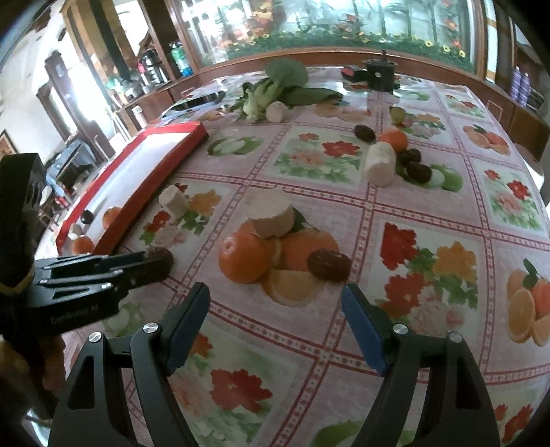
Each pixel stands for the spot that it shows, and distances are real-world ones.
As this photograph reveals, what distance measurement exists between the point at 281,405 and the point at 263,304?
7.1 cm

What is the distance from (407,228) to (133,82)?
2.080m

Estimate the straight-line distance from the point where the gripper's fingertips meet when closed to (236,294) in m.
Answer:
0.034

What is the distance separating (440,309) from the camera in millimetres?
102

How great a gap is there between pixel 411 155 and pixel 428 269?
116 mm

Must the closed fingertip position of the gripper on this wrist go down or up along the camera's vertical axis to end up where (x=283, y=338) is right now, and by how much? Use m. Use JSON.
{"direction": "down", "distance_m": 0.033}

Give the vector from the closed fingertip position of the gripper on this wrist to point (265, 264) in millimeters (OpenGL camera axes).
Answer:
(-7, 13, -10)

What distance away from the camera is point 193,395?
106mm

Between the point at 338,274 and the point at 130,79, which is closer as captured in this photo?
the point at 338,274

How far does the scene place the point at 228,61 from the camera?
1008 millimetres

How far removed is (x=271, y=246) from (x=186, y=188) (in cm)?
13.6

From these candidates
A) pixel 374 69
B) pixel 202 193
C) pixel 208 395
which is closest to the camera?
pixel 208 395

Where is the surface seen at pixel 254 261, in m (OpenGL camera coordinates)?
(-0.012, -0.020, -0.134)

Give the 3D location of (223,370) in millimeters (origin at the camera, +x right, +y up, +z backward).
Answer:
(-33, -94, -115)

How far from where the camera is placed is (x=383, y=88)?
293mm

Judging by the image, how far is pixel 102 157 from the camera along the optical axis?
2604 millimetres

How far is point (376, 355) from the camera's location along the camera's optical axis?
0.065m

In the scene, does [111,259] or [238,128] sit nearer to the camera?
[111,259]

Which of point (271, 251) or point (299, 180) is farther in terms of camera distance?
point (299, 180)

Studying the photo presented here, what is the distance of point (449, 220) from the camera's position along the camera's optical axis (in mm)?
135

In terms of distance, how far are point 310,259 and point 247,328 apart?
6.3 cm

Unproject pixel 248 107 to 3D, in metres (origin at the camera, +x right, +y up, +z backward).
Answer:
(-0.037, 0.180, -0.274)

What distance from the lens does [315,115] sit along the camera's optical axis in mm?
267

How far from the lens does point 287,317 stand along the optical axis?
129 mm

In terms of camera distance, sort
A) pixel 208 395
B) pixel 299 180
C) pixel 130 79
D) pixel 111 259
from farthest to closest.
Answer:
1. pixel 130 79
2. pixel 299 180
3. pixel 111 259
4. pixel 208 395

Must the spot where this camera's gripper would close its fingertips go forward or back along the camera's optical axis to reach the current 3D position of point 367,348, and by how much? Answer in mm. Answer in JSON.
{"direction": "back", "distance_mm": 56}

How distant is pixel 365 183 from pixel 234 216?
0.124 m
